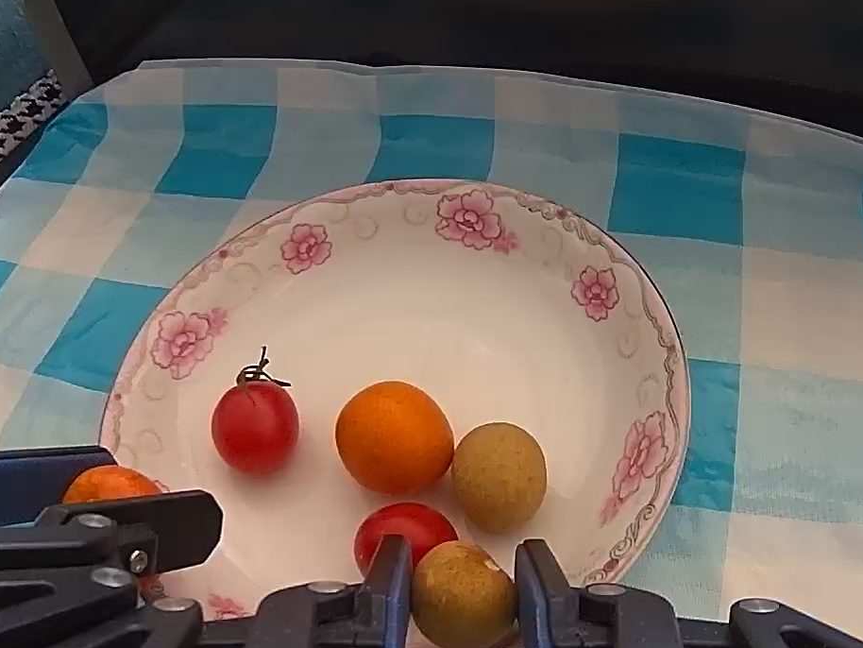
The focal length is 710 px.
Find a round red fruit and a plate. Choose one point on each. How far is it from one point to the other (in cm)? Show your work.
Round red fruit: pixel (252, 423), depth: about 20.9 cm
Plate: pixel (488, 296), depth: about 24.6 cm
Gap across the image: about 8.5 cm
Depth gap = 24.6 - 20.9 = 3.7 cm
Straight-line distance = sqrt(gap across the image^2 + depth gap^2) = sqrt(8.5^2 + 3.7^2) = 9.3 cm
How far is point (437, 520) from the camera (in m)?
0.181
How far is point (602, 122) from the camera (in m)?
0.279
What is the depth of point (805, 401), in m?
0.214
